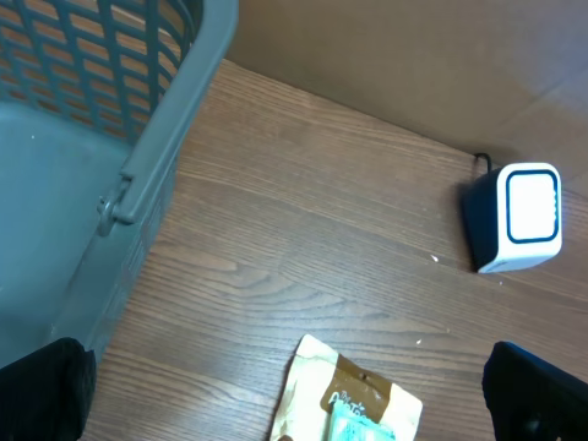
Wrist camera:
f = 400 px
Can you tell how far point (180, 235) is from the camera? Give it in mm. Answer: 444 mm
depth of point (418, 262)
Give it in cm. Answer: 50.2 cm
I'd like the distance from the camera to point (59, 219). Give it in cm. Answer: 40.2 cm
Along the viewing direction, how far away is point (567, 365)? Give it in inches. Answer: 19.9 in
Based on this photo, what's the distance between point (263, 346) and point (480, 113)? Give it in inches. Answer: 15.3 in
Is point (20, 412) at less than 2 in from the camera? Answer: no
